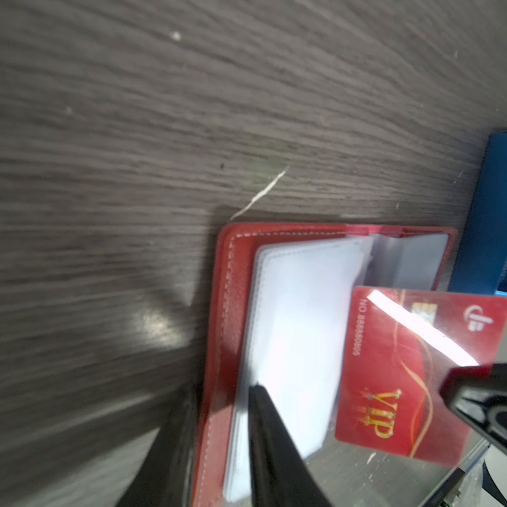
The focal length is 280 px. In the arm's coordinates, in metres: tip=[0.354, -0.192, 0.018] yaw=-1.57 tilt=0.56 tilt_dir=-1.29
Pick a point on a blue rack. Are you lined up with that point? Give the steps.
Blue rack: at (498, 210)
Going straight down, the gripper lands at: (211, 406)
Error right in the picture: about 0.196 m
Error up in the picture: about 0.043 m
Picture right, in the arm's axes = (cos(yaw), sin(yaw)) = (cos(-1.57), sin(-1.57)) = (0.001, -1.000)
Picture up, in the arm's axes = (-sin(yaw), cos(yaw)) = (1.000, 0.001)
Move = error right * picture right + error up * picture up = 0.196 * (0.001, -1.000) + 0.043 * (1.000, 0.001) = (0.043, -0.196) m
New position = tip + move = (0.354, -0.192) + (0.043, -0.196) = (0.397, -0.388) m
Distance to move = sqrt(0.043^2 + (-0.196)^2) = 0.201 m
Lined up (within 0.02 m)? 0.201 >= 0.02, so no
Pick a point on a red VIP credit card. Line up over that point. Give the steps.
Red VIP credit card: at (410, 373)
Going straight down, the gripper lands at: (211, 406)
Error right in the picture: about 0.080 m
Error up in the picture: about -0.005 m (measured in the arm's xy plane; from this camera angle, the point appears above the landing spot)
Picture right, in the arm's axes = (cos(yaw), sin(yaw)) = (cos(-1.57), sin(-1.57)) = (0.001, -1.000)
Picture up, in the arm's axes = (-sin(yaw), cos(yaw)) = (1.000, 0.001)
Move = error right * picture right + error up * picture up = 0.080 * (0.001, -1.000) + (-0.005) * (1.000, 0.001) = (-0.005, -0.080) m
New position = tip + move = (0.354, -0.192) + (-0.005, -0.080) = (0.349, -0.272) m
Distance to move = sqrt((-0.005)^2 + (-0.080)^2) = 0.080 m
Lined up already (within 0.02 m)? 0.080 >= 0.02, so no
